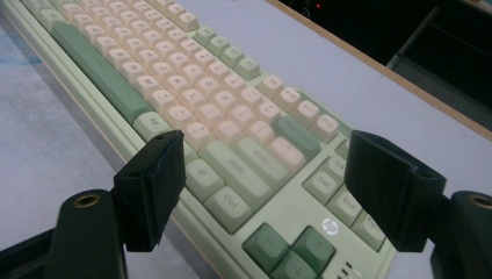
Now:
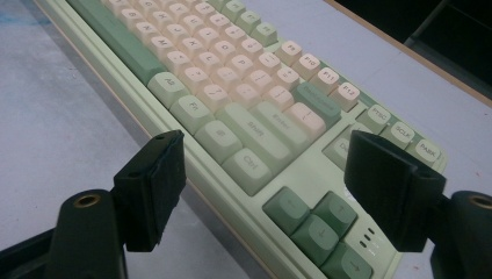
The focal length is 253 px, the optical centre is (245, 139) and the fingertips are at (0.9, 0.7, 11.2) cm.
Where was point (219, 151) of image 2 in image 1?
[201, 190]
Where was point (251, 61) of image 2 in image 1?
[233, 96]
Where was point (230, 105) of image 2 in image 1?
[212, 143]
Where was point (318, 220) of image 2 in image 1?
[296, 257]
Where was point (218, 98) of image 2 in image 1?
[201, 136]
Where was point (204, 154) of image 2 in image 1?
[187, 193]
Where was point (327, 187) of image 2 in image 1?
[306, 221]
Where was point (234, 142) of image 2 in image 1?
[215, 181]
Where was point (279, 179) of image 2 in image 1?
[259, 216]
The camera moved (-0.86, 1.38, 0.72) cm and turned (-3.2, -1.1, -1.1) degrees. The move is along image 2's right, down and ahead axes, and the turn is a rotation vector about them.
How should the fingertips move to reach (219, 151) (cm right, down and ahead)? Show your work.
Same point in image 1: (201, 190)
Lens distortion: small
Without the rotation = (201, 190) rotated by (3.2, 1.1, 1.1) degrees = (206, 175)
Shift in y = 175 − 151 = 24 px
Pixels from centre = 175 − 139 = 36 px
Depth = (focal length × move down − pixels from centre × move ahead) ÷ shift = (253 × 1.38 − 36 × 0.72) ÷ 24 = (349.14 − 25.92) ÷ 24 = 323.22 ÷ 24 = 13.5 cm
Right of the camera = (x − centre x) × depth ÷ focal length = (219 − 245) × 13.5 ÷ 253 = -1.4 cm
Down from the camera = (y − centre y) × depth ÷ focal length = (151 − 139) × 13.5 ÷ 253 = 0.6 cm
Offset = (right, down, depth) − fingertips = (-1.4, 0.6, 13.5) − (0.9, 0.7, 11.2) = (-2.3, -0.1, 2.3) cm
Between the fingers? no
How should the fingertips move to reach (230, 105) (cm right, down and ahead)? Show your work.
Same point in image 1: (212, 143)
Lens distortion: small
Without the rotation = (212, 143) rotated by (3.2, 1.1, 1.1) degrees = (217, 128)
Shift in y = 128 − 105 = 23 px
Pixels from centre = 128 − 139 = -11 px
Depth = (focal length × move down − pixels from centre × move ahead) ÷ shift = (253 × 1.38 − (-11) × 0.72) ÷ 23 = (349.14 − (-7.92)) ÷ 23 = 357.06 ÷ 23 = 15.5 cm
Right of the camera = (x − centre x) × depth ÷ focal length = (230 − 245) × 15.5 ÷ 253 = -0.9 cm
Down from the camera = (y − centre y) × depth ÷ focal length = (105 − 139) × 15.5 ÷ 253 = -2.1 cm
Offset = (right, down, depth) − fingertips = (-0.9, -2.1, 15.5) − (0.9, 0.7, 11.2) = (-1.8, -2.8, 4.3) cm
Between the fingers? no
